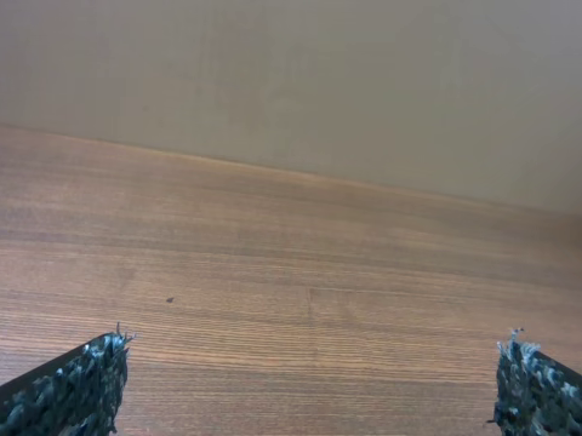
Compute the depth of the spot at (209, 346) in camera coordinates.
=> Looks like 0.31 metres.
Where in the image can you see a plain beige wall?
=> (318, 84)
